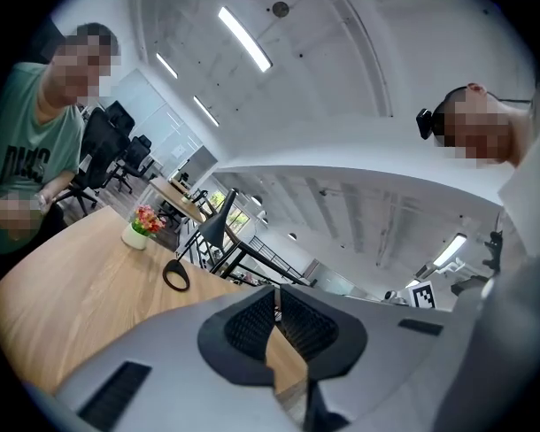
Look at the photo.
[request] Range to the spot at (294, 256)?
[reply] 23.2 ft.
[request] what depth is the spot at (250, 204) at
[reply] 23.7 ft.
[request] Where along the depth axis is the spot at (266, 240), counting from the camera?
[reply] 25.8 ft.
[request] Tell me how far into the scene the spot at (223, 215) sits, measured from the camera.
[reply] 2.0 ft.
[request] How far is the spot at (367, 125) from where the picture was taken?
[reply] 4.7 ft.
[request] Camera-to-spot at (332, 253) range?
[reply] 19.3 ft.
